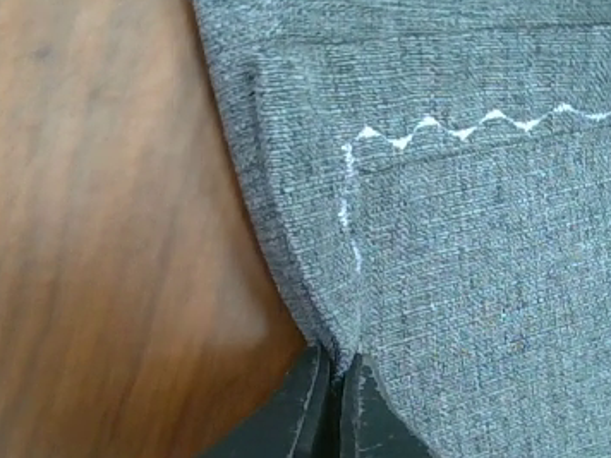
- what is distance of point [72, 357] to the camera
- Roughly 14.1 centimeters.
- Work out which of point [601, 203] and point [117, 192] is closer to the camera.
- Point [117, 192] is nearer the lens.
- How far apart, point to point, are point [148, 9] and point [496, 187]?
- I get 8.9 centimeters.
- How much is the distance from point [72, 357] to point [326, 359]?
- The distance is about 5.2 centimeters.
